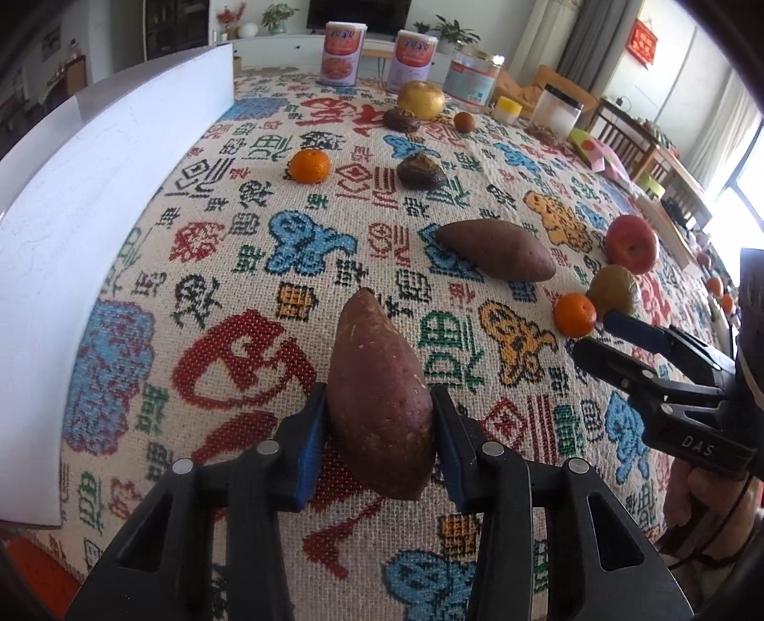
Question: Scanning this photo from bottom to top, which do you reach first, the red apple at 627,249 or the sweet potato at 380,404?
Answer: the sweet potato

Question: A vertical partition drawn in the image halfway between the sweet potato and the tangerine at 574,311 splits the picture in two. Which part holds the tangerine at 574,311: right or left?
Answer: right

Question: From the camera's view, which side of the tangerine at 574,311 should I push, right or left, to slide it toward the sweet potato?
Answer: right

Question: Poking the red apple so it moves away from the image's vertical centre line: left or right side?
Answer: left

Question: If an ultrasonic sensor beside the lens pinged both, which echo would return last: the tangerine at 574,311 or the sweet potato?
Answer: the tangerine

